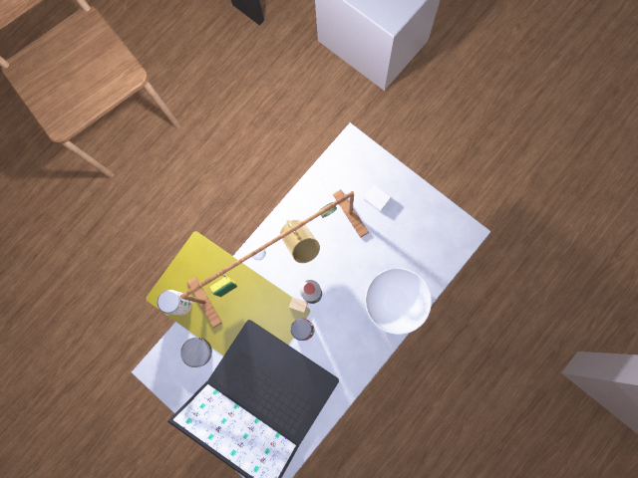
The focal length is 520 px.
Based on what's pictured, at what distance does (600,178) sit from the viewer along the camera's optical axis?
7.583 ft

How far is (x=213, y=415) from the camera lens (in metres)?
1.411

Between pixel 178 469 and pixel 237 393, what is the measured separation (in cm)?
89.9

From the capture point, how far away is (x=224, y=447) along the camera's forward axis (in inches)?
52.72

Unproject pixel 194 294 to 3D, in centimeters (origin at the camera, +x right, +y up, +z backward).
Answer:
(-36.9, -16.4, -155.7)

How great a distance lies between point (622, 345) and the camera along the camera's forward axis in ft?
7.145

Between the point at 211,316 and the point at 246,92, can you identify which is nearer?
the point at 211,316

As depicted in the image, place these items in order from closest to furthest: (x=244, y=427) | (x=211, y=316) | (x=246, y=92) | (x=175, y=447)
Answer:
1. (x=244, y=427)
2. (x=211, y=316)
3. (x=175, y=447)
4. (x=246, y=92)

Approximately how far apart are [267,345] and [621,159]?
181.7cm

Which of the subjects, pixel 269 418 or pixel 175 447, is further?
pixel 175 447

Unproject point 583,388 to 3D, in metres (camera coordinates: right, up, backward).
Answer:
(1.069, -0.606, -2.117)

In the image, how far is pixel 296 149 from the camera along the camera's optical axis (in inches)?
94.17

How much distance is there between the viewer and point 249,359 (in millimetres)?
1515

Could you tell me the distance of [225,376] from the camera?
4.949 feet

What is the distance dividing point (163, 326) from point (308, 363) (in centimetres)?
99.5

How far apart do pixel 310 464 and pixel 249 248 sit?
1063 millimetres

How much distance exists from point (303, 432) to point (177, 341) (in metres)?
0.452

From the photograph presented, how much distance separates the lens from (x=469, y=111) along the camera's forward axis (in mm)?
2394

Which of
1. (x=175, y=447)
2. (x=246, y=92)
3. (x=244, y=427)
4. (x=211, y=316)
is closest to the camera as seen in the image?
(x=244, y=427)

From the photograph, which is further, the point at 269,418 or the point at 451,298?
the point at 451,298

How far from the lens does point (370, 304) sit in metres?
1.516

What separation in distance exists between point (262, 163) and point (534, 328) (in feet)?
4.528

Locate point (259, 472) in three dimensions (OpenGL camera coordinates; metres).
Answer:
(-0.150, -0.591, -1.324)
